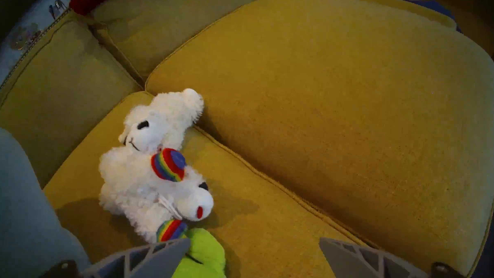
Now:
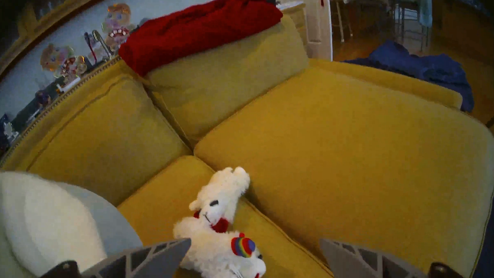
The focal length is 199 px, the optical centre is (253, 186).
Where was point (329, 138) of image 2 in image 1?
[303, 45]
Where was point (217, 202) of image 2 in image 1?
[147, 124]
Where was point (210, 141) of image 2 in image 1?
[161, 71]
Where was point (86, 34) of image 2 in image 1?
[50, 6]
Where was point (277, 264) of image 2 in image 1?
[232, 197]
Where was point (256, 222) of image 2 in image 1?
[210, 153]
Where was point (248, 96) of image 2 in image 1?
[207, 19]
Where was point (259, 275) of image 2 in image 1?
[203, 210]
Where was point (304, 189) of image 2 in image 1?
[270, 104]
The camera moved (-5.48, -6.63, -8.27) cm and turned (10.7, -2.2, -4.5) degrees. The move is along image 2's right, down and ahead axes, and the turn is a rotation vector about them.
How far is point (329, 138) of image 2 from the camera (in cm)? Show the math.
In image 1: (303, 45)
Lens distortion: too large to triangulate
Estimated depth ≈ 44.0 cm
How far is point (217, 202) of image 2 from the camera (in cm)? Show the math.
In image 1: (147, 124)
Lens distortion: too large to triangulate
Estimated depth ≈ 32.6 cm
